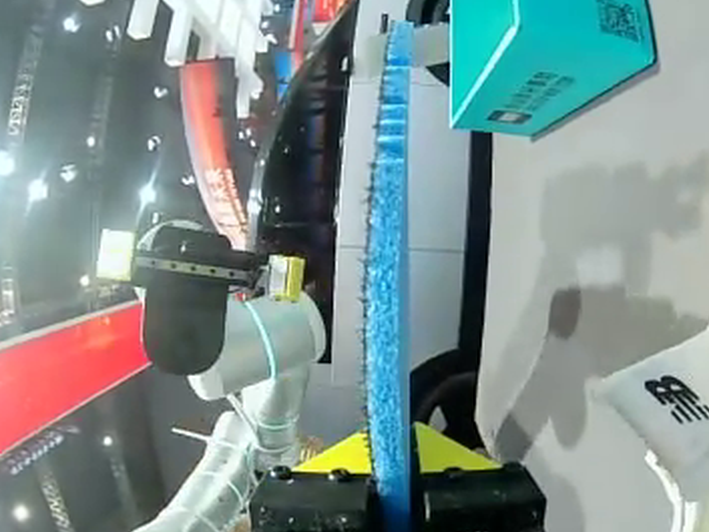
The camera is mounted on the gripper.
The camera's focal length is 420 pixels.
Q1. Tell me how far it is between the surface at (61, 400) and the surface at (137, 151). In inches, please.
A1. Approx. 135.3 inches

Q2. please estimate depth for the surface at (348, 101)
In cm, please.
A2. Approx. 253.4 centimeters

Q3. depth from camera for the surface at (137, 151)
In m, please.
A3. Approx. 5.276 meters

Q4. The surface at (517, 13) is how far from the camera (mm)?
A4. Approx. 283 millimeters

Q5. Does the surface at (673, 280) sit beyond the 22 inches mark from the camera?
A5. Nope

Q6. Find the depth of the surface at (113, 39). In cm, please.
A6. Approx. 457.0 centimeters

